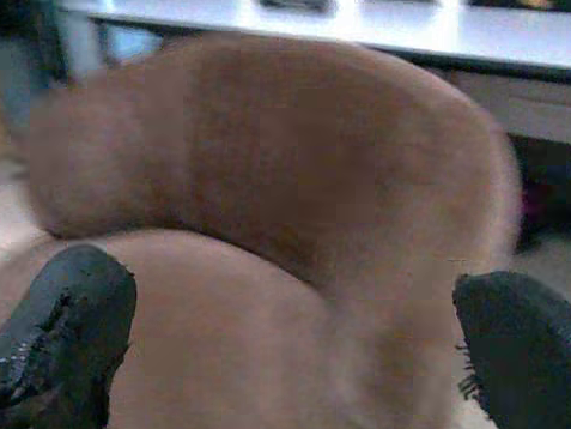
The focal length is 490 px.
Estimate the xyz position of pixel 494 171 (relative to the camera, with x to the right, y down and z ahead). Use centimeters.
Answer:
(24.8, -5.0, 59.6)

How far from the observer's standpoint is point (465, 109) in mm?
694

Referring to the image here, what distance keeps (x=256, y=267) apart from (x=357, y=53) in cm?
40.8

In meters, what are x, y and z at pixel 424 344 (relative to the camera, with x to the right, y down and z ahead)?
(0.140, 0.132, 0.496)

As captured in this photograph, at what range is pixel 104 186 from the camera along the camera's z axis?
2.995 feet

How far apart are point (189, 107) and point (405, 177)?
459 mm

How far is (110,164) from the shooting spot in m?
0.909

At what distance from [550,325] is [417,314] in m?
0.449

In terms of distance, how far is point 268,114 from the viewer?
860mm

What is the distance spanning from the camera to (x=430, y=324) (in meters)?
0.497

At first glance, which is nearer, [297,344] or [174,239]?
[297,344]

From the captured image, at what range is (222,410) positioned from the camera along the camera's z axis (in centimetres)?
58.8

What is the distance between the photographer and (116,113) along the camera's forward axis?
35.57 inches

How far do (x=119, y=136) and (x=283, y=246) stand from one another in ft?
1.218

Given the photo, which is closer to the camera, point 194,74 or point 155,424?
point 155,424

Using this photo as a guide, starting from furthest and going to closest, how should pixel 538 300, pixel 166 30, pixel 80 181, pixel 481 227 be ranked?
pixel 166 30, pixel 80 181, pixel 481 227, pixel 538 300

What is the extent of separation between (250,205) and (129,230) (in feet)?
0.875

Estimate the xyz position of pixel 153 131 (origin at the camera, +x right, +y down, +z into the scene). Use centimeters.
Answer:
(-25.0, -15.6, 91.9)

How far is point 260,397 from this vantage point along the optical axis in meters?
0.615

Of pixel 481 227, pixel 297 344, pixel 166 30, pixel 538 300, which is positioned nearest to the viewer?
pixel 538 300

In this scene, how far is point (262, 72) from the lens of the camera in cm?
88.0

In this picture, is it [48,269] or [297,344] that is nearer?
[48,269]

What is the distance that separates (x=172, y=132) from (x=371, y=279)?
20.27 inches
